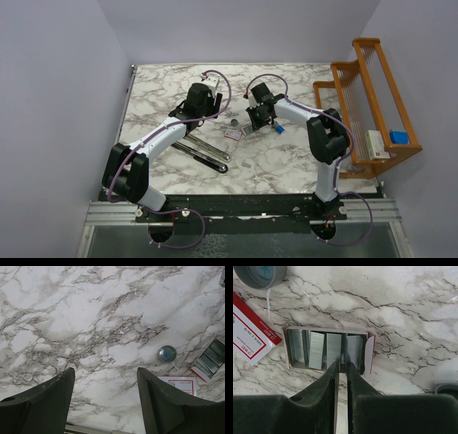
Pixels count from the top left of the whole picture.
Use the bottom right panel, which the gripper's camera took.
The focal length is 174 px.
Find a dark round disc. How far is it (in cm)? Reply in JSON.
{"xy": [258, 267], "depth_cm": 12.8}
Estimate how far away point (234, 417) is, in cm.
3.1
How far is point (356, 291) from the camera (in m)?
0.13
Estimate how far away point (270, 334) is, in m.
0.15
